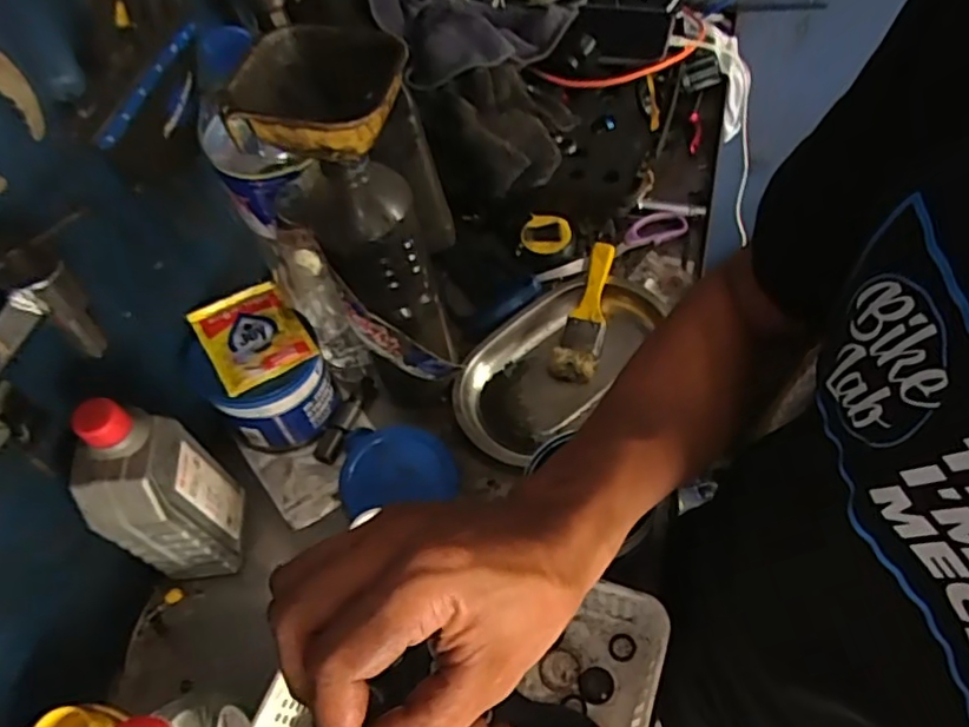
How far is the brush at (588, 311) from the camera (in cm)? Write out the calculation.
Edges: (607, 242), (566, 383)
Physical size across the line of sight ≈ 14.4 cm
Apparent size = √((607 - 566)² + (383 - 242)²) = 147 px
Focal length ≈ 690 px
Distance = focal length · physical size / apparent size = 690 · 14.4 / 147 = 67.6 cm
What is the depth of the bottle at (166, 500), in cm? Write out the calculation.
Edges: (71, 428), (243, 531)
Physical size across the line of sight ≈ 15.3 cm
Apparent size = √((243 - 71)² + (531 - 428)²) = 200 px
Distance = focal length · physical size / apparent size = 690 · 15.3 / 200 = 52.8 cm
